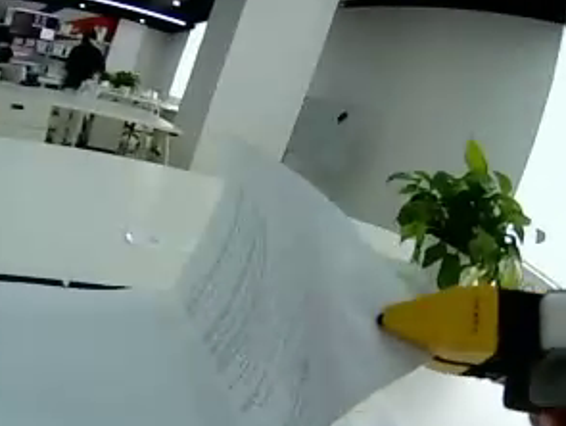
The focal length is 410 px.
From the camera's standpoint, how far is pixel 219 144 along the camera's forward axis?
2981 mm

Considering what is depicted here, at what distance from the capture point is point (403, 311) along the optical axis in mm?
150

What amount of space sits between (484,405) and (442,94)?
9.515 feet

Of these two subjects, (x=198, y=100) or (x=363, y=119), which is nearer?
(x=198, y=100)

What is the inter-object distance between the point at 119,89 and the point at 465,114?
4449 millimetres

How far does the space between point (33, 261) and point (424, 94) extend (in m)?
3.217

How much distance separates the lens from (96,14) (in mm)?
5824

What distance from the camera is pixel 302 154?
3950mm

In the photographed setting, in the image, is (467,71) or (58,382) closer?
(58,382)

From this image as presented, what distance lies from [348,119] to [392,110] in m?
0.467

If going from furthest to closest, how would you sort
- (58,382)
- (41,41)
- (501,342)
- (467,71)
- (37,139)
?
(41,41), (467,71), (37,139), (58,382), (501,342)

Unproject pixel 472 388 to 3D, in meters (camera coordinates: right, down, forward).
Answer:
(0.303, 0.242, 0.525)

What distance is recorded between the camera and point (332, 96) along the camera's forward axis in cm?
379.6

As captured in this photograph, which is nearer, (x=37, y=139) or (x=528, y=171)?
(x=37, y=139)

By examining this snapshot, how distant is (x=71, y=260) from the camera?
1.344 ft

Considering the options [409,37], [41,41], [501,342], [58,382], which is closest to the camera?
[501,342]

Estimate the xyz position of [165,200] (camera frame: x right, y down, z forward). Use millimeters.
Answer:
(-229, -28, 778)

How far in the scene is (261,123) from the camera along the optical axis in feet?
10.196

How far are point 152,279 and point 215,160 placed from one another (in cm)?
262.6

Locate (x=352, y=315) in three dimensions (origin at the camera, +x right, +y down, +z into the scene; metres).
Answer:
(0.031, 0.043, 0.170)

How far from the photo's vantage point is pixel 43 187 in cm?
60.8

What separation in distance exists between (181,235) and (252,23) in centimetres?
257.2

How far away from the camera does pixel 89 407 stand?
222mm
